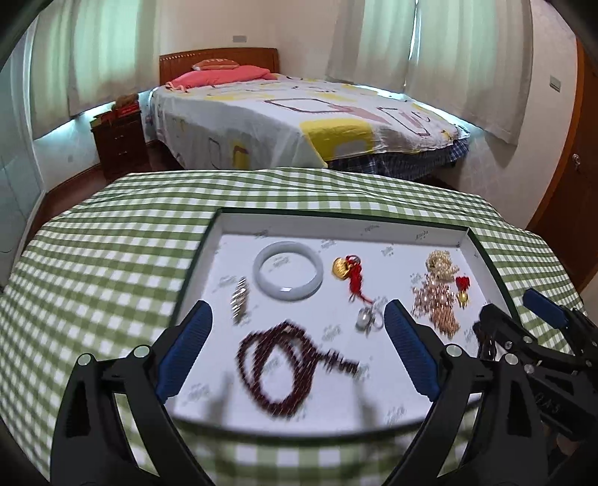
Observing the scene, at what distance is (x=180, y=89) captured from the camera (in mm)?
1332

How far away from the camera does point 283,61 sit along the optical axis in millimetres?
2087

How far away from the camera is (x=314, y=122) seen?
1.435 feet

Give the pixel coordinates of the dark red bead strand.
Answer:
(277, 370)

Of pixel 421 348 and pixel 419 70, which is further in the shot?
pixel 419 70

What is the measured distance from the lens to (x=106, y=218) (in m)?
0.276

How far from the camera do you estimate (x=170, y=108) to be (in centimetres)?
101.4

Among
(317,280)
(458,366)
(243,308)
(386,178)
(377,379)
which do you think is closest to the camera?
(458,366)

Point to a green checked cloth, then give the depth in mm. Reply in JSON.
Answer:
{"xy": [112, 242], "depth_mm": 239}

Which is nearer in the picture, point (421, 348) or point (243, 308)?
point (421, 348)

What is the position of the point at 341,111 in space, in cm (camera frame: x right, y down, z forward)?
(12.0, -36.6, 57.1)

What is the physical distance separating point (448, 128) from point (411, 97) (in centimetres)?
49.8

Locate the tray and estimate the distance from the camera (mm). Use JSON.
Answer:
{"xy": [374, 224], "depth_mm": 259}

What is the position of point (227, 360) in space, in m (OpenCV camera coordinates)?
(-0.057, 0.094, 0.158)

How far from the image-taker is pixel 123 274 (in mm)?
206

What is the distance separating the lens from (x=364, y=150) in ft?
1.705

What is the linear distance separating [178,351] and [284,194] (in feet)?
0.943

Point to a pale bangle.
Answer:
(288, 275)

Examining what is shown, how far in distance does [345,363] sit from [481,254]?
22.6 cm

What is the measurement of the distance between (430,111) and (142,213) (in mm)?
1647

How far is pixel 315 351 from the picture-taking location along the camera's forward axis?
0.170 m
